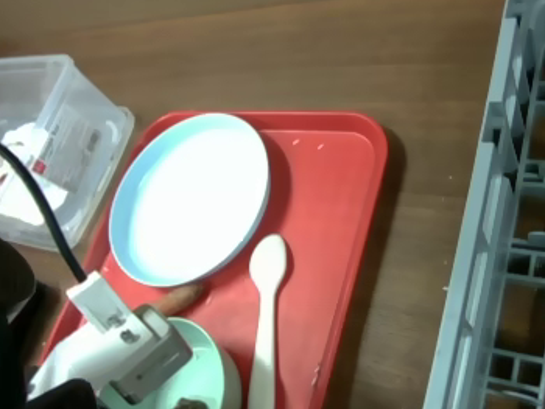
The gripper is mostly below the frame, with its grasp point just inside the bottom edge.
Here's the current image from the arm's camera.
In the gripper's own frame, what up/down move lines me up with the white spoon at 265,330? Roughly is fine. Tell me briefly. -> It's 18 centimetres down.
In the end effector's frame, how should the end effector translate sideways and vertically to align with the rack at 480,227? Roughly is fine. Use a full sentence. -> It's 8 centimetres right and 5 centimetres down in the gripper's frame.
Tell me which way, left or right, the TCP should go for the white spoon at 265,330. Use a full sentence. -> The white spoon at 265,330 is positioned to the gripper's left.
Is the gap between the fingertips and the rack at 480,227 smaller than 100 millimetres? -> no
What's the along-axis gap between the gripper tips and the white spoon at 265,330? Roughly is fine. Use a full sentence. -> Counting only the direction the gripper points, the white spoon at 265,330 is ahead of the jaw tips by 27 centimetres.
